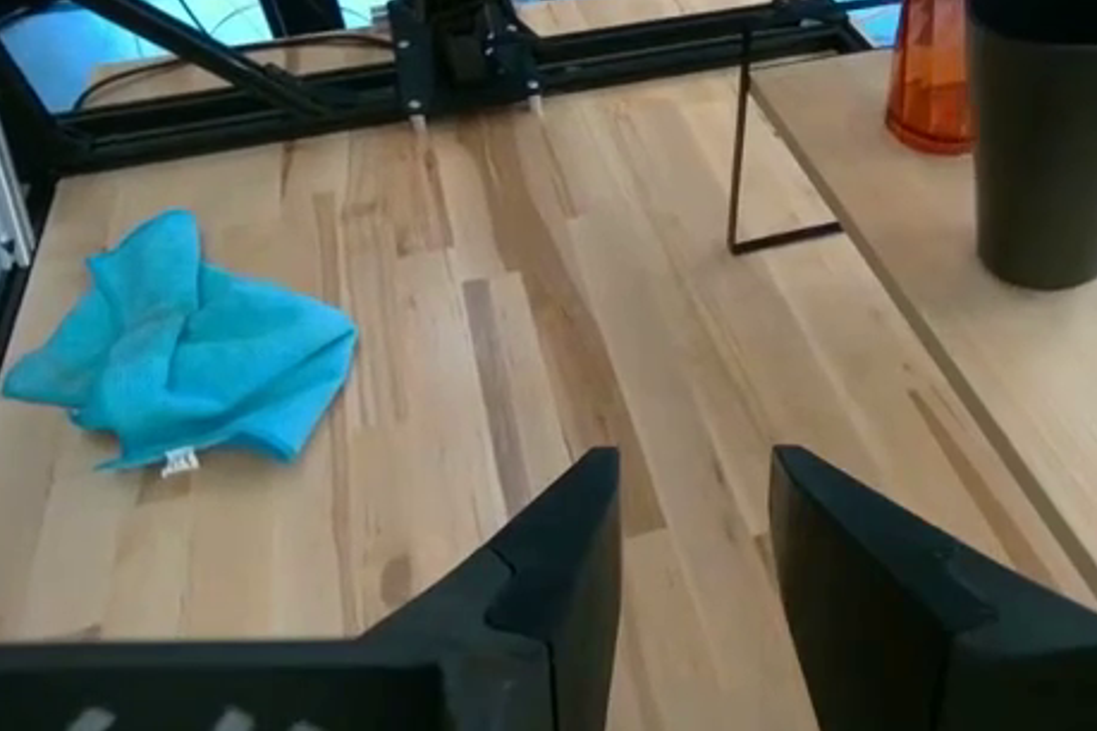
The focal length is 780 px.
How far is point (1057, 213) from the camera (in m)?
0.33
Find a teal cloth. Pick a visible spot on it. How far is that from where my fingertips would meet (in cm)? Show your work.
Where the fingertips would meet: at (708, 481), depth ≈ 10.9 cm
Teal cloth: at (194, 359), depth ≈ 48.8 cm
Ahead = object depth - fingertip depth = 48.8 - 10.9 = 37.9 cm
Right of the fingertips ≈ -28.7 cm
Down from the fingertips ≈ -1.1 cm
Total distance = sqrt(ahead^2 + right^2 + down^2) = sqrt(37.9^2 + (-28.7)^2 + (-1.1)^2) = 47.6 cm
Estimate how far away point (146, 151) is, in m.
0.68
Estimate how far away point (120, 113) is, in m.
0.70
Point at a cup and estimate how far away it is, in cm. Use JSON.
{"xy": [1086, 17], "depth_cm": 30.0}
